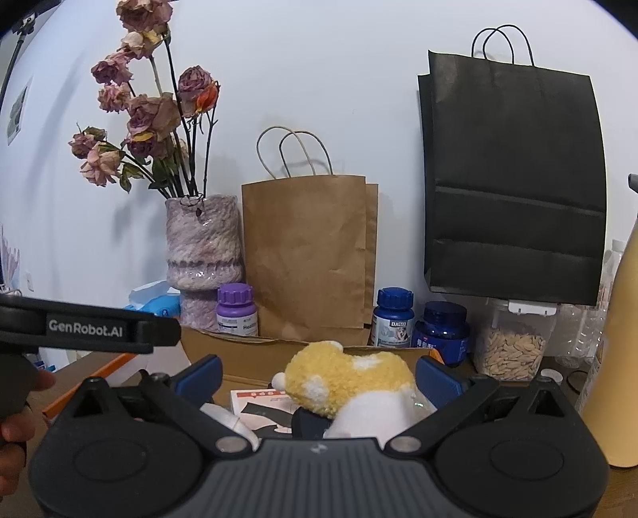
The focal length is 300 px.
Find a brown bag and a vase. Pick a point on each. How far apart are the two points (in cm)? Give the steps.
Brown bag: at (309, 236), depth ≈ 41.2 cm
Vase: at (202, 227), depth ≈ 41.4 cm
Difference across the image ≈ 16.1 cm
Depth difference = 41.4 − 41.2 = 0.2 cm
Total distance = √(difference across the image² + depth difference²) = √(16.1² + 0.2²) = 16.1 cm
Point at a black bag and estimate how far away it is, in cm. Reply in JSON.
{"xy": [517, 186], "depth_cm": 28.5}
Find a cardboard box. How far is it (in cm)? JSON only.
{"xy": [251, 362], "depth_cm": 35.0}
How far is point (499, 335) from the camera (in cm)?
33.9
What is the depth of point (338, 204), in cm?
39.5
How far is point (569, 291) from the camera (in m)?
0.280
